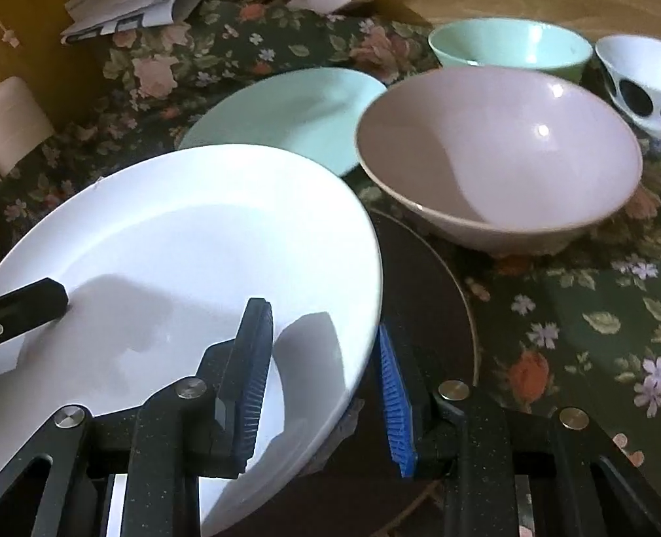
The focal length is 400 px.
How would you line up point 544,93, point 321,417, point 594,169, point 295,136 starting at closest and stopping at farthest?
point 321,417
point 594,169
point 544,93
point 295,136

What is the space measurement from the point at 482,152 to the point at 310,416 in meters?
0.210

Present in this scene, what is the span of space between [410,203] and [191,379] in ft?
0.381

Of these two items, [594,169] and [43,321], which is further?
[594,169]

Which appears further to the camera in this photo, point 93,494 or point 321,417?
point 321,417

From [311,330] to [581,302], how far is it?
0.447 ft

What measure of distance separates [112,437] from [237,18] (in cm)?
35.9

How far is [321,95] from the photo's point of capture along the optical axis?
350mm

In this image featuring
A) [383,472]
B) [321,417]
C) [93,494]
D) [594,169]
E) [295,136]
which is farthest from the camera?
[295,136]

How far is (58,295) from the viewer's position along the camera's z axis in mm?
156

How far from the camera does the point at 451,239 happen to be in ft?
0.594

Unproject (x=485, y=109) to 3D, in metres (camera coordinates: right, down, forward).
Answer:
(0.105, -0.103, 0.242)

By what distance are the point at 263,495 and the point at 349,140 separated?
10.39 inches

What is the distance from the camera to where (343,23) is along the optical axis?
32.0 cm

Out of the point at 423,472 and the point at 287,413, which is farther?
the point at 287,413

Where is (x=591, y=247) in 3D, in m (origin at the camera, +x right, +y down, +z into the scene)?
(0.146, -0.007, 0.193)

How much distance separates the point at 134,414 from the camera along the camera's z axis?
0.251ft

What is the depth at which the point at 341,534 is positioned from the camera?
123 mm

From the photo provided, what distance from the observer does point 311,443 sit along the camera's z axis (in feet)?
0.310

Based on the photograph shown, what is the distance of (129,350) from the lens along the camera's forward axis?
0.475 ft

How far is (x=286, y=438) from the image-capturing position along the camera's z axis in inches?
4.09

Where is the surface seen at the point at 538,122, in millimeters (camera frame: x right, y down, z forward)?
(138, -91, 227)

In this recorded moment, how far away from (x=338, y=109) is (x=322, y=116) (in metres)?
0.016
